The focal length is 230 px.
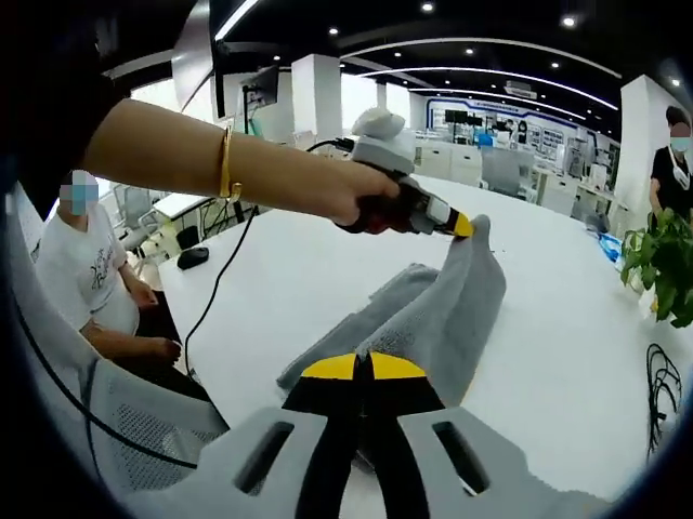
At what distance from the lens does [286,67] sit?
3685mm

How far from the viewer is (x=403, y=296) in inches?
15.06

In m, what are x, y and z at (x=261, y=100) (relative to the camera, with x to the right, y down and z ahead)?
(-0.817, -1.315, 1.493)

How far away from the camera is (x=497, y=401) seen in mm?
201

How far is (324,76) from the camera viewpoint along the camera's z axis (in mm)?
3661

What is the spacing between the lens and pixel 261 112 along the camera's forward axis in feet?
12.416

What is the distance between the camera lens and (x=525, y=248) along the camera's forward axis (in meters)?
0.501

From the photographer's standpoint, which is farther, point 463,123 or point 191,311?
point 463,123

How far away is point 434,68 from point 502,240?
235.44 inches

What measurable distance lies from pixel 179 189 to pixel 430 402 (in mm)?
227

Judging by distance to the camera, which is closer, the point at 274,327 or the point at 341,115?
the point at 274,327

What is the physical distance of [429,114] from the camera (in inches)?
224.72

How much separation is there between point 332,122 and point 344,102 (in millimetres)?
795

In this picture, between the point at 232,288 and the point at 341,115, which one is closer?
the point at 232,288

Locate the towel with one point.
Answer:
(456, 309)

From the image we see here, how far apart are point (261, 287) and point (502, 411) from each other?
17.63 inches

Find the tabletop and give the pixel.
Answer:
(563, 324)

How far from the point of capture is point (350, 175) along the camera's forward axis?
0.206m

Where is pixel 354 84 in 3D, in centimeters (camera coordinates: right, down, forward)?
(-7.3, -427.7, 460.7)
